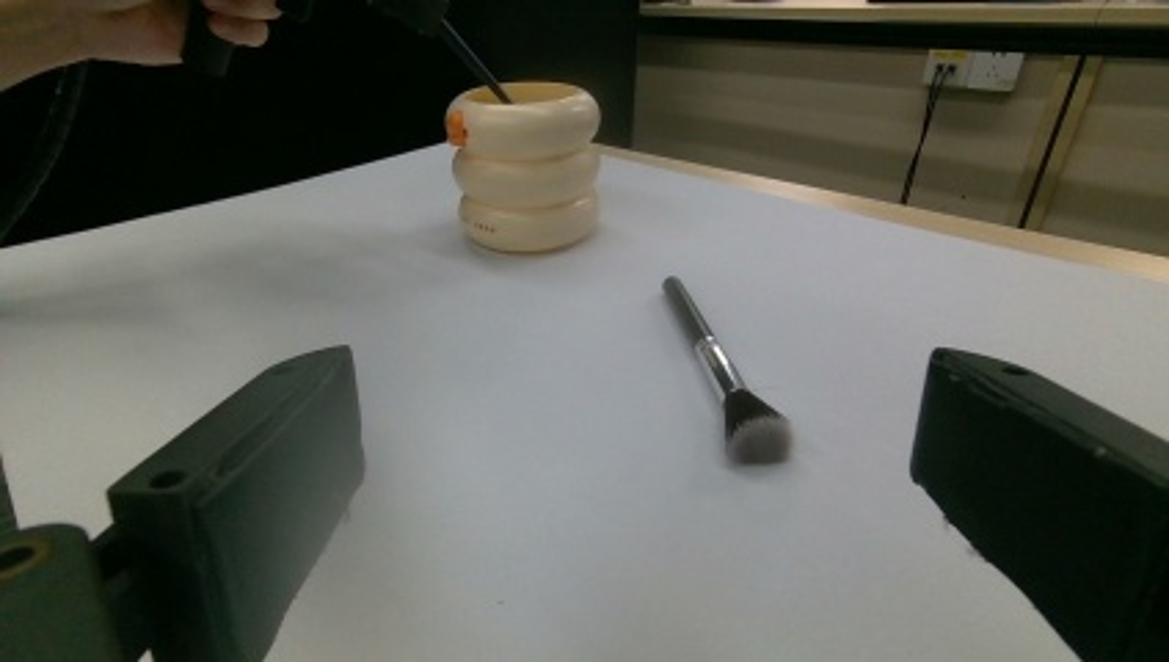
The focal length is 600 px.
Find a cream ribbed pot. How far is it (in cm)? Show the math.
Pixel: (527, 172)
Edge pixels: (453, 166), (599, 166)
Size in the image = 599 - 453 = 146 px
Real size ≈ 9.8 cm
Distance from the camera = focal length × real size / size in the image = 600 × 9.8 / 146 = 40.3 cm
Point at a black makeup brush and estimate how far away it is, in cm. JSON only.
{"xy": [709, 362], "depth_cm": 28.1}
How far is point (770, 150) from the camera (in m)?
1.581
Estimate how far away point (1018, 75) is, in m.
1.188
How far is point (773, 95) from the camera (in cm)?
151.4
